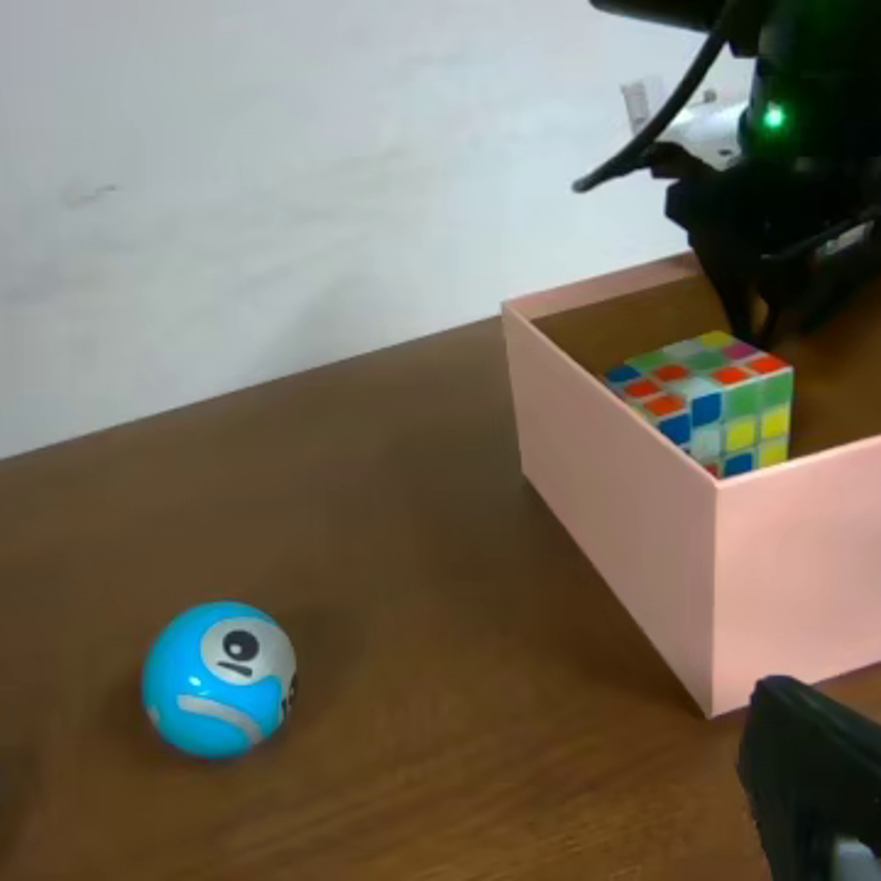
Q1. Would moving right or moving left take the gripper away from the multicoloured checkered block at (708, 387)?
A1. left

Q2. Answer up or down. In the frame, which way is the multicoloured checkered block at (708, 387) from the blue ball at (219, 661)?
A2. up

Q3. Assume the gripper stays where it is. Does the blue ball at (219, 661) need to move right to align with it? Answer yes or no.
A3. yes

